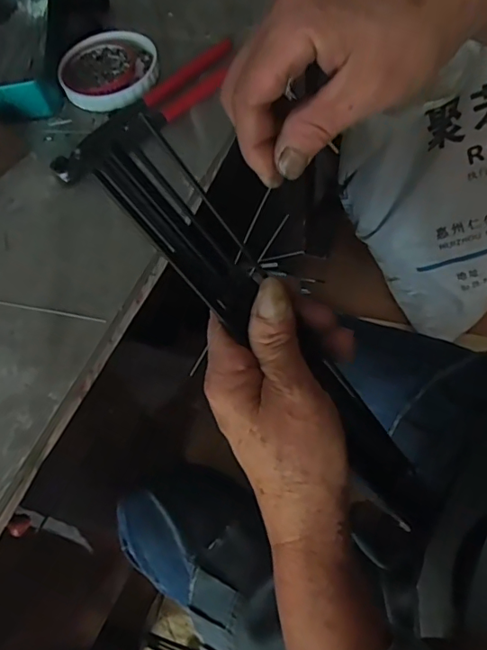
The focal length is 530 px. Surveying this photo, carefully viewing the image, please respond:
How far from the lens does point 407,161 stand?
103.3 cm

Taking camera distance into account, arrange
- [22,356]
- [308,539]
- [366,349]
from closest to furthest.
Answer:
[308,539] → [22,356] → [366,349]

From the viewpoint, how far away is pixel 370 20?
21.1cm

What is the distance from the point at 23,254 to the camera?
0.406m

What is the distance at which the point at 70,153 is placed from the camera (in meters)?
0.433

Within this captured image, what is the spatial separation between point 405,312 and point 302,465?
3.371 feet

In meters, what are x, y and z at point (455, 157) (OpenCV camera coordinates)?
(0.398, -0.314, 0.990)

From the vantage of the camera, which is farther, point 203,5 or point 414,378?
point 203,5

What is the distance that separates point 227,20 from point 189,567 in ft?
1.708

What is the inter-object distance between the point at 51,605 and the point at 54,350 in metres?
0.722

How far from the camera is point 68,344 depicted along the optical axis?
0.363 metres

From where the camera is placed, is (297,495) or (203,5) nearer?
(297,495)

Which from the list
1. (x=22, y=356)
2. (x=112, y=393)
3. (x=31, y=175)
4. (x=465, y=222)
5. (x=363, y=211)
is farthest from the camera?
(x=363, y=211)

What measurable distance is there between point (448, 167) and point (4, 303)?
2.907 feet

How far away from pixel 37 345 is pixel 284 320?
0.636 ft

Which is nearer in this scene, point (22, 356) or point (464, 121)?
point (22, 356)

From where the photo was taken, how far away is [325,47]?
8.68 inches

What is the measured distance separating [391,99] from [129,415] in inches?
24.34

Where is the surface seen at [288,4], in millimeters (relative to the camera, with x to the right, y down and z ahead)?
(18, -131, 215)

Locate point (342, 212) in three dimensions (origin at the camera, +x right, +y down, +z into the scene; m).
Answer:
(0.221, -0.252, 1.176)

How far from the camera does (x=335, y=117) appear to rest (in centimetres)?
23.5

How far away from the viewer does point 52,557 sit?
0.951 m

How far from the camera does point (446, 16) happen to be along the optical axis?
0.706ft
